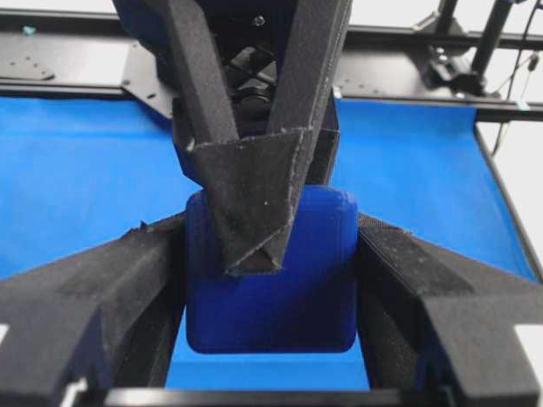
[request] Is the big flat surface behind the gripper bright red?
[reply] No, that surface is bright blue.
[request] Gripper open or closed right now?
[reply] Closed around an object
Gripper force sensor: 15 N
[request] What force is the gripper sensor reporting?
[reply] The gripper force sensor reads 15 N.
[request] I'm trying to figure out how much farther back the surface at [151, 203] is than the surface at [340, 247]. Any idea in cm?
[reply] about 39.3 centimeters
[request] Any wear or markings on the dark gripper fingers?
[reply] Light scuffs along the edges
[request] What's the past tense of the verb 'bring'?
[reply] The past tense of 'bring' is 'brought'.
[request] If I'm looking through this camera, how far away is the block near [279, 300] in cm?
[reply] about 13.9 centimeters
